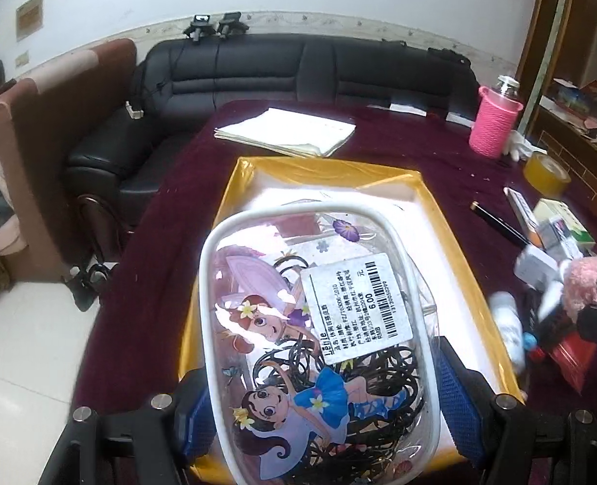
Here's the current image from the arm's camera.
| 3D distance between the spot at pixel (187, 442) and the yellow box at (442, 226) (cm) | 29 |
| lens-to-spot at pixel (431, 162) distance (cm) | 45 |
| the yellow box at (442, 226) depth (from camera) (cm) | 28 |
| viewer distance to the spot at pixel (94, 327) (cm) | 20 |
